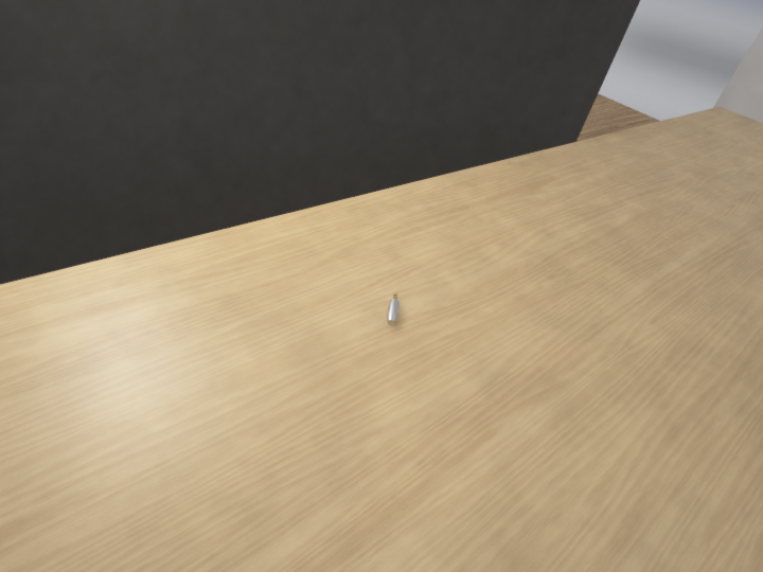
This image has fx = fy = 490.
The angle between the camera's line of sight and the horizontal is 39 deg.
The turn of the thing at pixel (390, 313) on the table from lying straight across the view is 82 deg.
